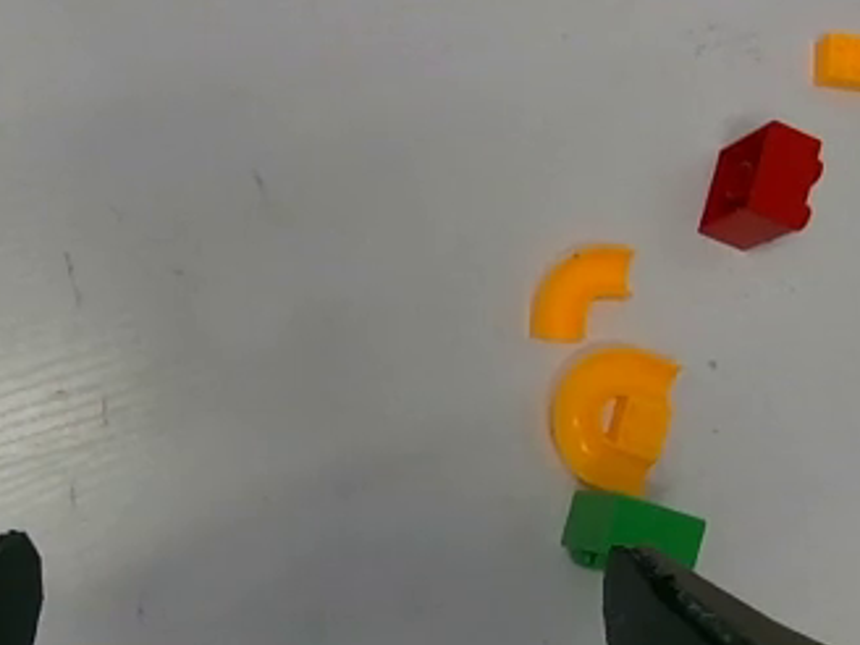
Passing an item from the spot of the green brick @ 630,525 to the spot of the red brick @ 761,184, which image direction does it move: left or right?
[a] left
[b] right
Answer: [b] right
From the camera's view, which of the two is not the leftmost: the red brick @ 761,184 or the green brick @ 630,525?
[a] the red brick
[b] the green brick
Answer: [a] the red brick
